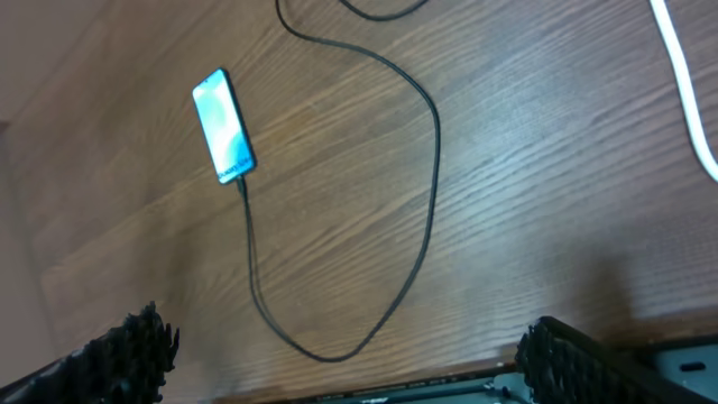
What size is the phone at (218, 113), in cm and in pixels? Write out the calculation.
Real size ≈ 15.9 cm
Edges: (207, 76), (238, 176)
Apparent size = √((238 − 207)² + (176 − 76)²) = 105 px
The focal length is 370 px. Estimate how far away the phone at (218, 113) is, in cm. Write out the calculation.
Distance = focal length × real size ÷ apparent size = 370 × 15.9 ÷ 105 = 56.0 cm
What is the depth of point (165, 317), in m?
0.642
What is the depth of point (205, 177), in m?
0.568
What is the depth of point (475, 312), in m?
0.384
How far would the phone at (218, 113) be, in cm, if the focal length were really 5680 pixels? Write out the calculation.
Distance = focal length × real size ÷ apparent size = 5680 × 15.9 ÷ 105 = 860.1 cm
